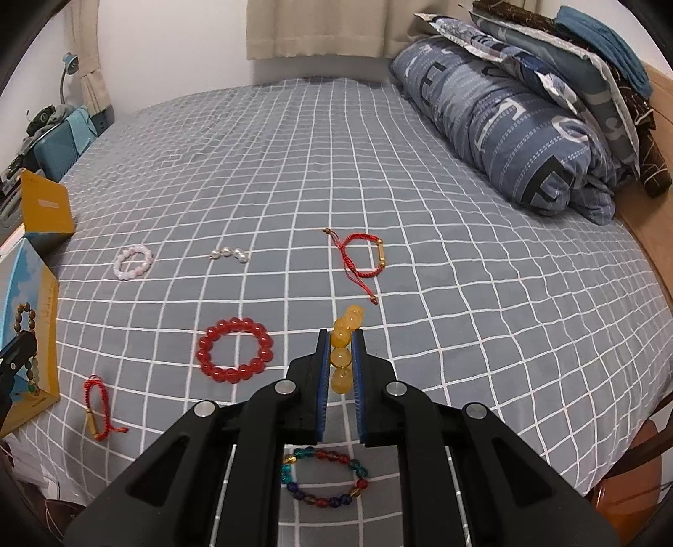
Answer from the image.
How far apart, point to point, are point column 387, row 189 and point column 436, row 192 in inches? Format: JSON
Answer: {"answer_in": 3.6}
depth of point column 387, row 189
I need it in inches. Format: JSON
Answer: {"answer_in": 16.6}
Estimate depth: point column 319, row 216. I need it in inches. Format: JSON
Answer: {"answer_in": 14.4}
